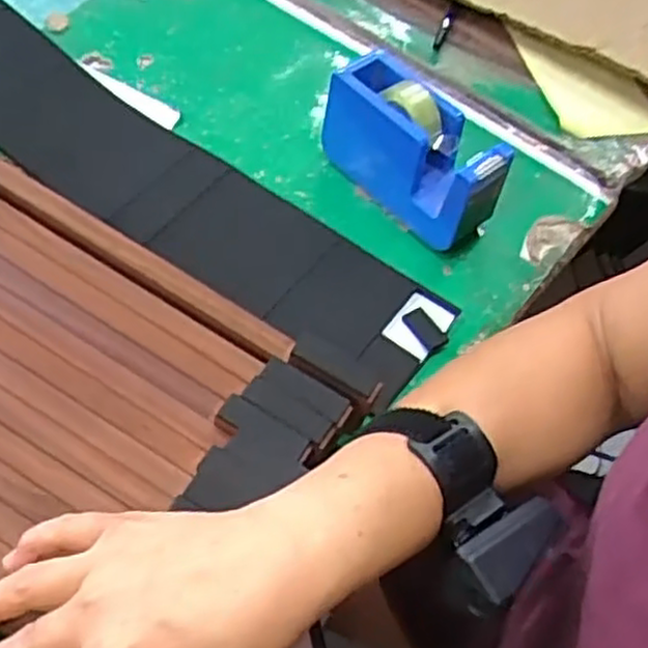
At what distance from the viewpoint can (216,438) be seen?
1.356 ft

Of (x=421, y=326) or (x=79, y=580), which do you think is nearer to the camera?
(x=79, y=580)

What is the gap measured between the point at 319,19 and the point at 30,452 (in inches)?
18.03

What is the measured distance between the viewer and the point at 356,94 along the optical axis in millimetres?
531

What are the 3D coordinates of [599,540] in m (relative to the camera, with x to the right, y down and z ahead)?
(0.123, 0.096, 0.342)

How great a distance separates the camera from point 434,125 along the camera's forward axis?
0.520 metres

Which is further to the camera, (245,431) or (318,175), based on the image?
(318,175)

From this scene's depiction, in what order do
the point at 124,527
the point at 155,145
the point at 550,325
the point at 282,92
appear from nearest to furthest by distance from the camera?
the point at 124,527, the point at 550,325, the point at 155,145, the point at 282,92

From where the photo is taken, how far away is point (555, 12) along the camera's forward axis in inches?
26.10

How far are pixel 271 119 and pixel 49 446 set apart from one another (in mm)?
321

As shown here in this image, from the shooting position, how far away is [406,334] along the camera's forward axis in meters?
0.508

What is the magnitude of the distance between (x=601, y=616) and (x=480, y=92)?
1.456 feet

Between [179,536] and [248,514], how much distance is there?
0.103ft

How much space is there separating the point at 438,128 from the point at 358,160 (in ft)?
0.239

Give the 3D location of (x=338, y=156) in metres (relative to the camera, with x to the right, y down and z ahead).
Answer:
(0.011, -0.124, 0.584)

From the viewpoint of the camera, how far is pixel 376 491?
33.8cm

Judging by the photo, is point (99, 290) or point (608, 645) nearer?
point (608, 645)

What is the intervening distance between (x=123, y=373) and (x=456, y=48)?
1.346 ft

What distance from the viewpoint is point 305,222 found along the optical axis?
1.814 feet

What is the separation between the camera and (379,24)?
0.670 metres

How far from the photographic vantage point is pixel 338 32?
2.208 feet

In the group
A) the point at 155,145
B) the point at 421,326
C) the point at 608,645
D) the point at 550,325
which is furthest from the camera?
the point at 155,145

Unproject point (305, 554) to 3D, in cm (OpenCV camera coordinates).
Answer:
(-0.8, 9.4, 31.6)
